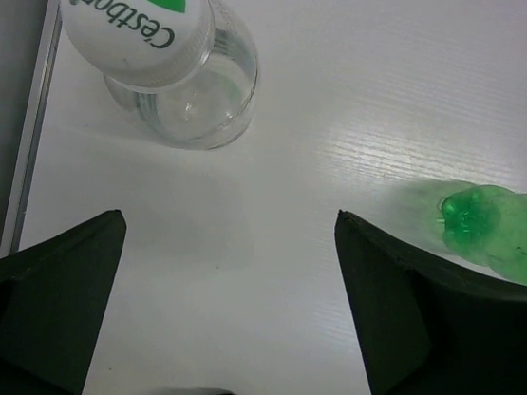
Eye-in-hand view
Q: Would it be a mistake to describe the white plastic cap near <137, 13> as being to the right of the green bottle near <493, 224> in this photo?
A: Yes
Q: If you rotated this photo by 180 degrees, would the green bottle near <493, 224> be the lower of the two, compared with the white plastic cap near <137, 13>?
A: No
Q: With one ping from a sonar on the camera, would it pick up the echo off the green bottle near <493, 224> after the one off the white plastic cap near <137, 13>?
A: Yes
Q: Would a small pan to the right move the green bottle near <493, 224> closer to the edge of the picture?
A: No
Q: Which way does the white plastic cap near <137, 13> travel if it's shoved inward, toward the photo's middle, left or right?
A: Right
